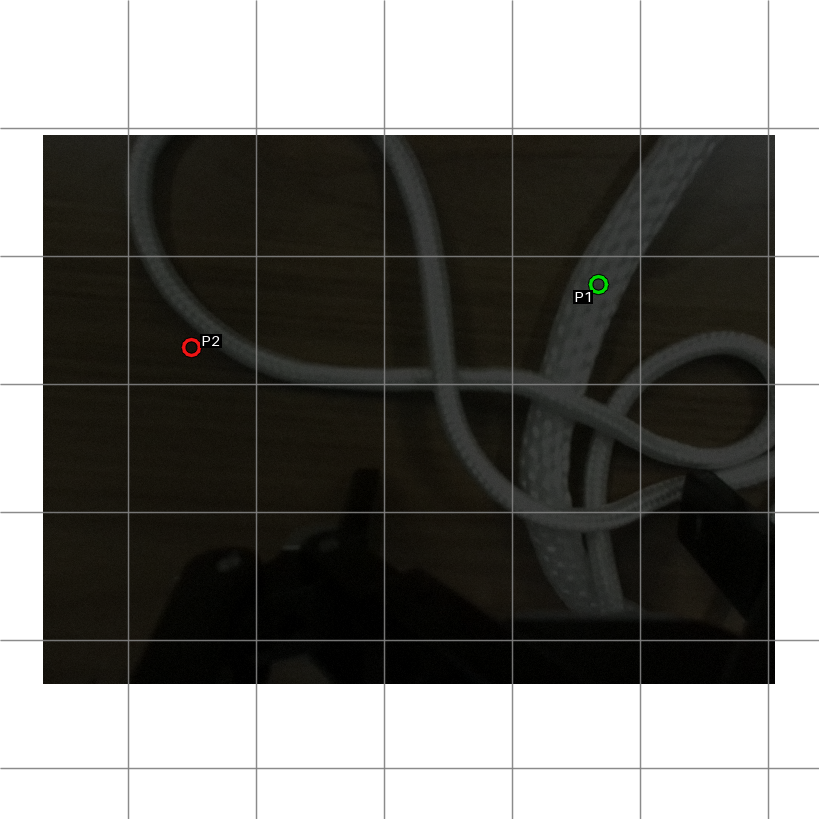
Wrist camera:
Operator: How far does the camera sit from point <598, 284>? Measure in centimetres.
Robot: 14.0
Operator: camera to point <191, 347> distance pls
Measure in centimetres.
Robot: 15.9
